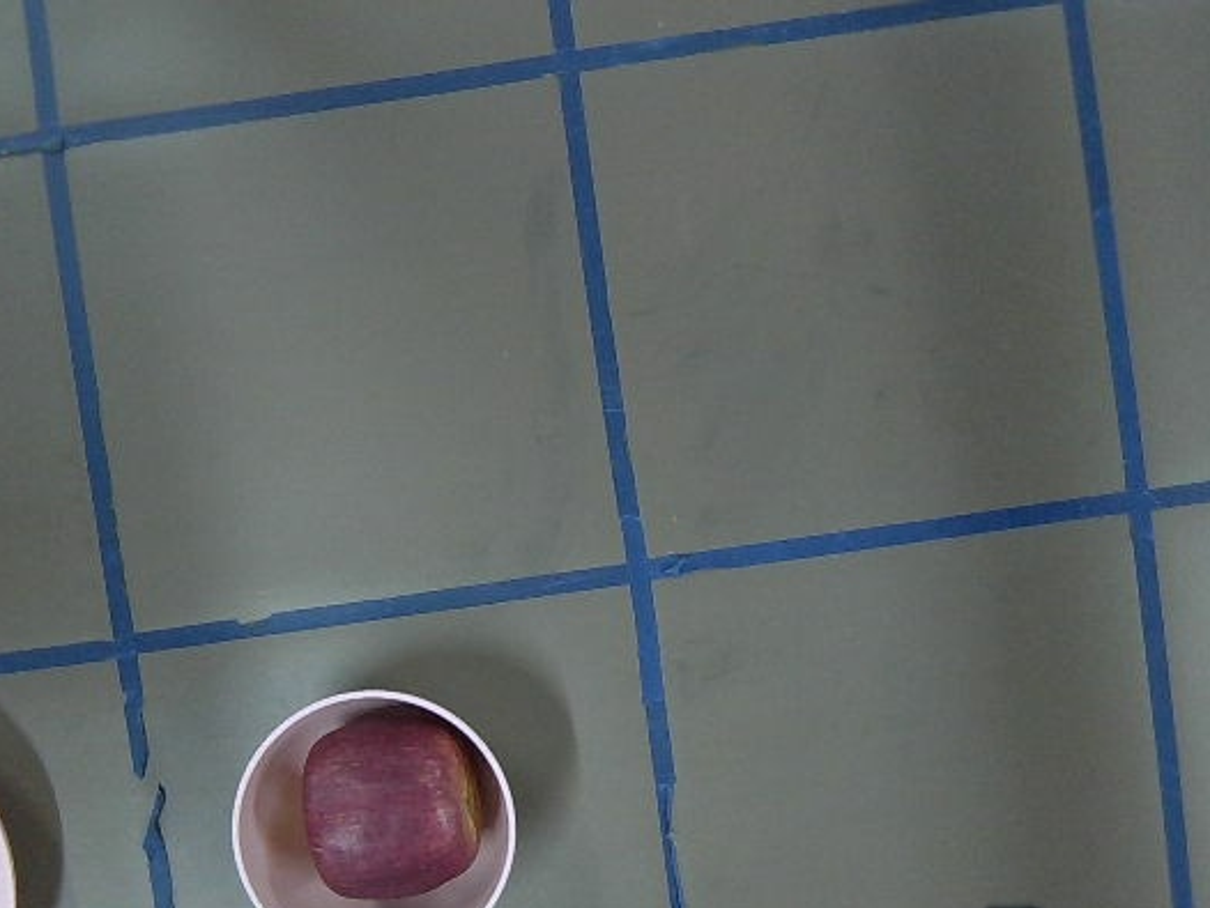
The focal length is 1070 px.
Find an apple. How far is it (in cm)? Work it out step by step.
Position in the image: (385, 801)
Opposite edges: (304, 806), (481, 798)
Apparent span = sqrt((481 - 304)**2 + (806 - 798)**2) = 177 px
Actual span ~ 7.3 cm
Depth = focal length * actual span / apparent span = 1070 * 7.3 / 177 = 44.1 cm
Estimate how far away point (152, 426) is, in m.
0.50
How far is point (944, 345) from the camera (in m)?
0.50
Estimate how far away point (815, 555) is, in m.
0.50
